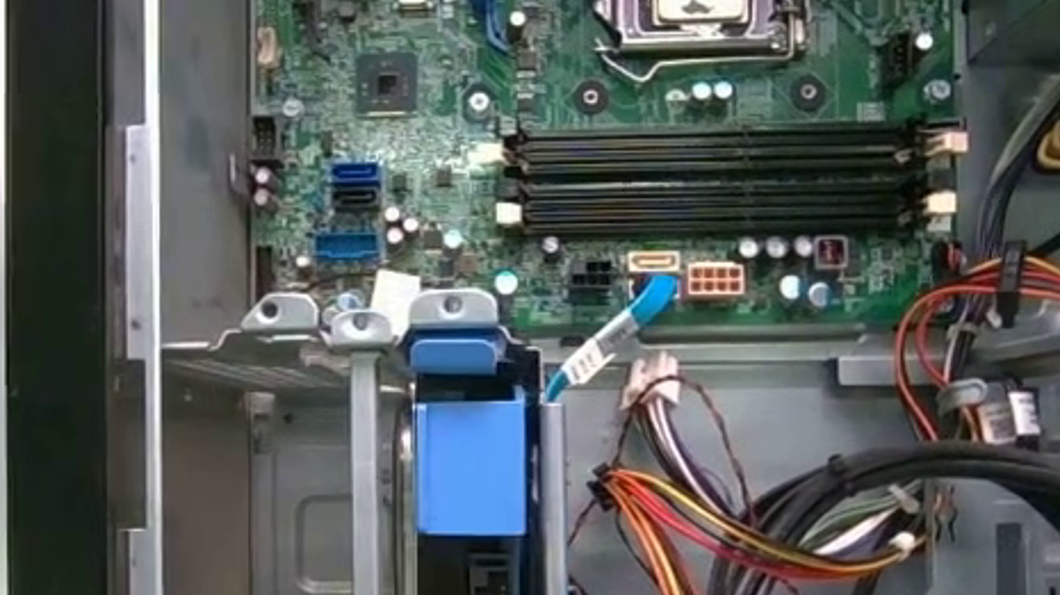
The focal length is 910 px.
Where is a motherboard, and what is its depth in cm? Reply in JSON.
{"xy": [543, 90], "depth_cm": 31.9}
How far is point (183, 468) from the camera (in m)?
0.257
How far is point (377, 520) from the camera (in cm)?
18.1
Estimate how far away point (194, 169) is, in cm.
27.2
